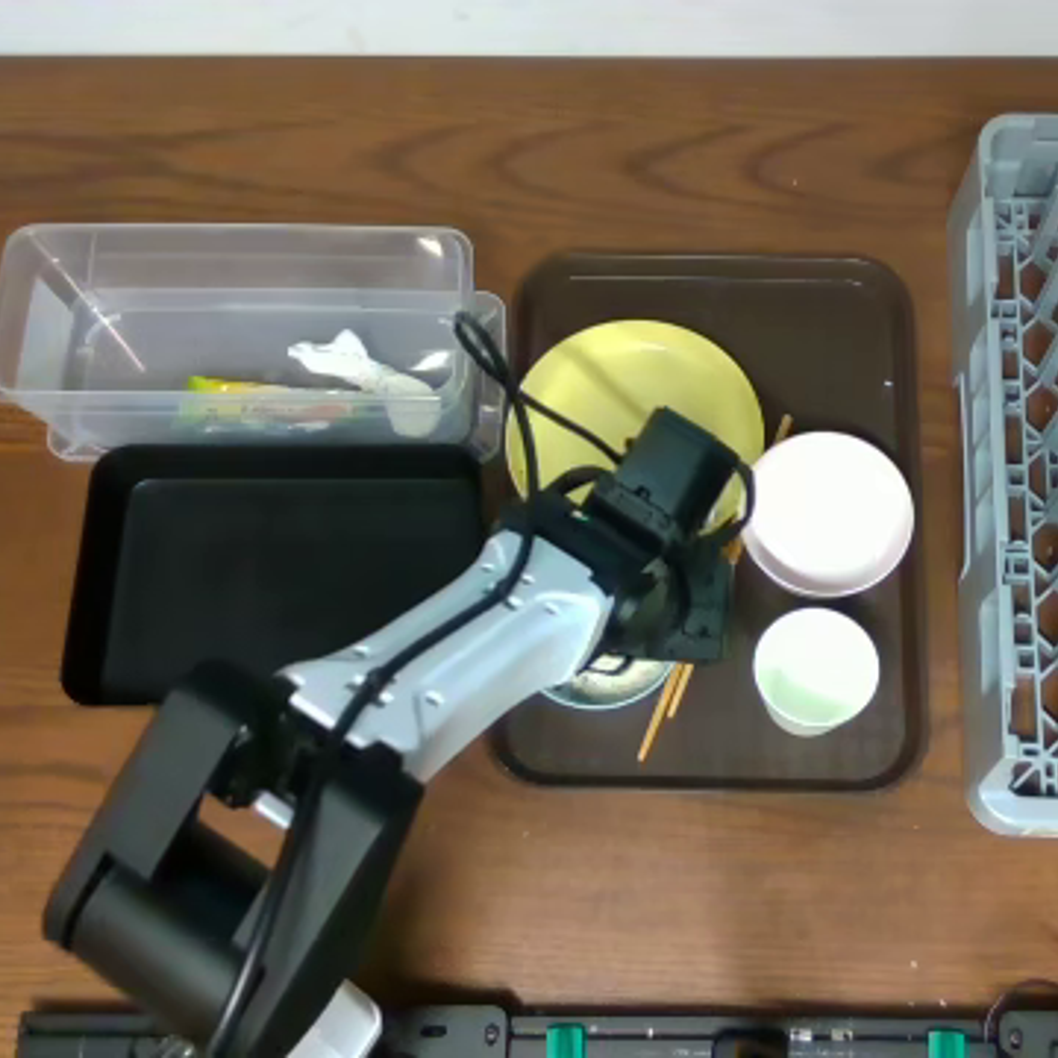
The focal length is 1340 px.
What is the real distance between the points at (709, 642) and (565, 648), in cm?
21.1
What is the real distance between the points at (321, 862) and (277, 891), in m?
0.019
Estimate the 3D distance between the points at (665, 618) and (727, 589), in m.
0.057
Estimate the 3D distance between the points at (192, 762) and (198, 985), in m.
0.074
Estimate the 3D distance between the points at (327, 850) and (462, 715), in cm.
9.7
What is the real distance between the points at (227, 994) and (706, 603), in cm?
40.9
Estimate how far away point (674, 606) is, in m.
0.765
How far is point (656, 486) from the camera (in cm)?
69.4
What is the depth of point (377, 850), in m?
0.451
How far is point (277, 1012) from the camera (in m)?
0.450
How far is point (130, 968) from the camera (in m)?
0.457
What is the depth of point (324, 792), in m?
0.446
